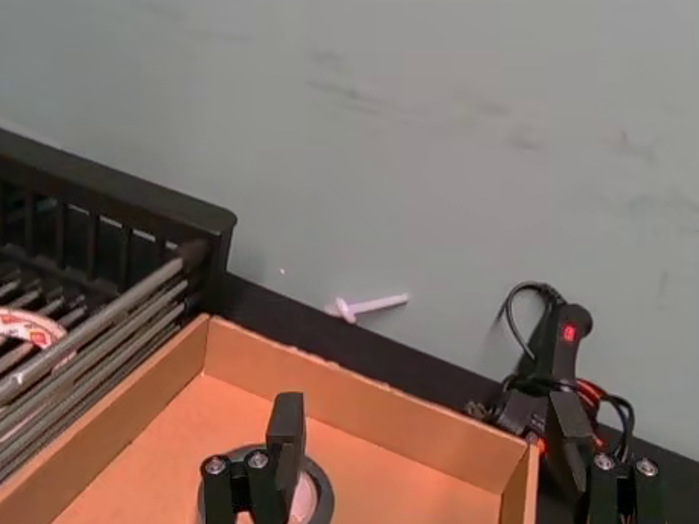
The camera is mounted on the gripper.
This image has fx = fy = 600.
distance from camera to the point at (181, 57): 17.1 in
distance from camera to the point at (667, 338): 14.8 in
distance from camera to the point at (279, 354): 13.8 in
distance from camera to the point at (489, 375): 17.2 in
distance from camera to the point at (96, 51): 18.2 in
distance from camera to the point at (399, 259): 16.8 in
